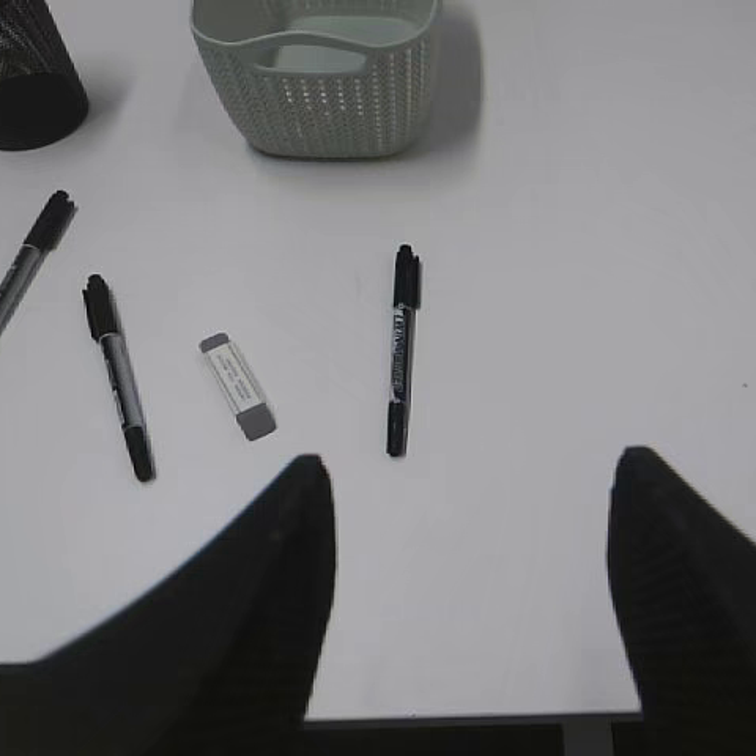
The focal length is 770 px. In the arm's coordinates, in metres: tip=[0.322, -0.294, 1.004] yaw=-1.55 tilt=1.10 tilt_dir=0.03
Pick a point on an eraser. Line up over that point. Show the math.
Eraser: pixel (238, 388)
Going straight down, the gripper lands: below the picture
Gap right in the picture ≈ -0.117 m
Gap up in the picture ≈ 0.172 m
Picture right, in the arm's axes = (cos(yaw), sin(yaw)) = (cos(-1.55), sin(-1.55)) = (0.021, -1.000)
Picture up, in the arm's axes = (-sin(yaw), cos(yaw)) = (1.000, 0.021)
Move = gap right * picture right + gap up * picture up = -0.117 * (0.021, -1.000) + 0.172 * (1.000, 0.021) = (0.170, 0.121) m
Goal = tip + move = (0.322, -0.294) + (0.170, 0.121) = (0.492, -0.173) m
Length of the move = sqrt(0.170^2 + 0.121^2) = 0.209 m
Lined up to begin with (within 0.02 m)? 0.209 >= 0.02, so no
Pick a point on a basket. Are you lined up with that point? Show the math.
Basket: pixel (315, 63)
Going straight down, the gripper lands: below the picture
Gap right in the picture ≈ -0.092 m
Gap up in the picture ≈ 0.369 m
Picture right, in the arm's axes = (cos(yaw), sin(yaw)) = (cos(-1.55), sin(-1.55)) = (0.021, -1.000)
Picture up, in the arm's axes = (-sin(yaw), cos(yaw)) = (1.000, 0.021)
Move = gap right * picture right + gap up * picture up = -0.092 * (0.021, -1.000) + 0.369 * (1.000, 0.021) = (0.367, 0.100) m
Goal = tip + move = (0.322, -0.294) + (0.367, 0.100) = (0.689, -0.194) m
Length of the move = sqrt(0.367^2 + 0.100^2) = 0.380 m
Lined up (within 0.02 m)? 0.380 >= 0.02, so no
